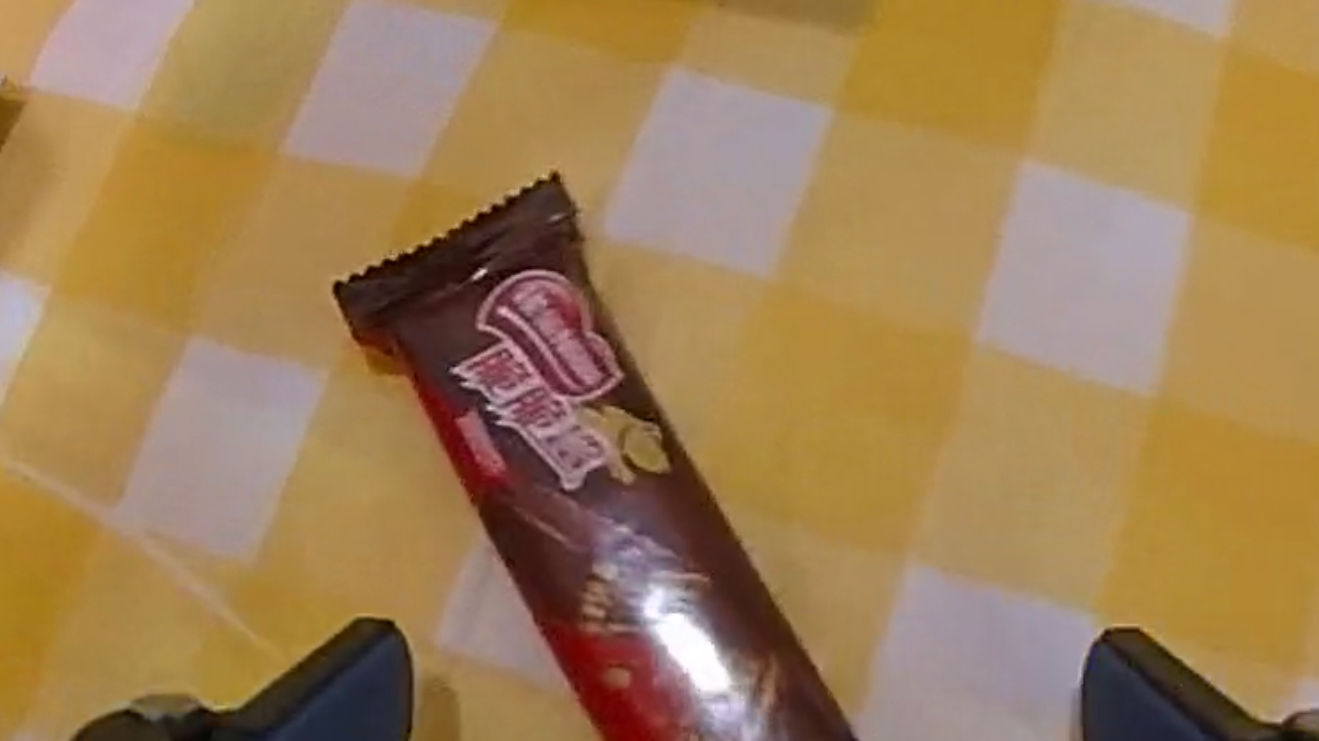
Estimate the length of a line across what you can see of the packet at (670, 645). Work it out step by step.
Actual size ≈ 2.7 cm
Endpoints: (582, 701), (766, 587)
Size in the image = sqrt((766 - 582)^2 + (701 - 587)^2) = 216 px
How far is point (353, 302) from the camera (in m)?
0.174
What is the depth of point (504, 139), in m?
0.200
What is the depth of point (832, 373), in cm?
18.4
